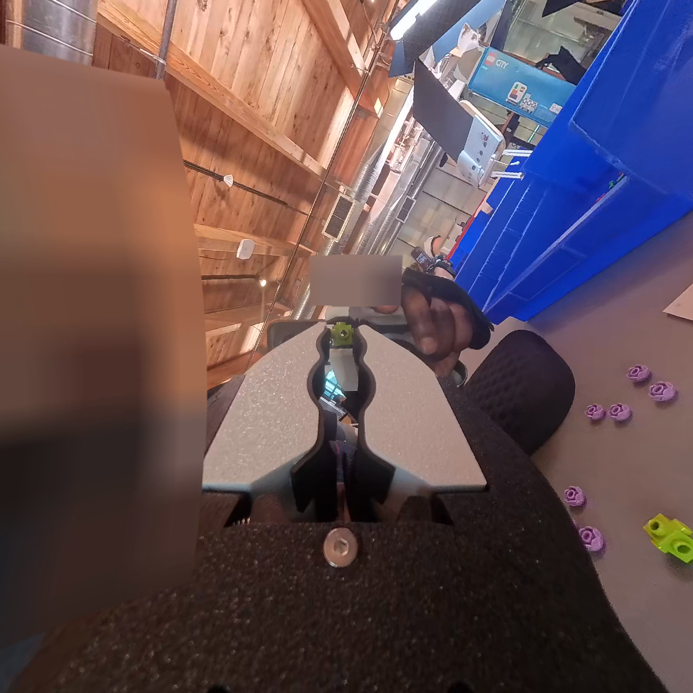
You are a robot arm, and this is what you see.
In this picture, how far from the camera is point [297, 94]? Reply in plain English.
11.5ft from the camera.

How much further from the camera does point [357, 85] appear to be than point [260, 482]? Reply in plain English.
That's about 12.9ft.

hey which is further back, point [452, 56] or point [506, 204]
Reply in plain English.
Point [452, 56], I'd say.

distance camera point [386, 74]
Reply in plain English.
Somewhere near 14.2ft.

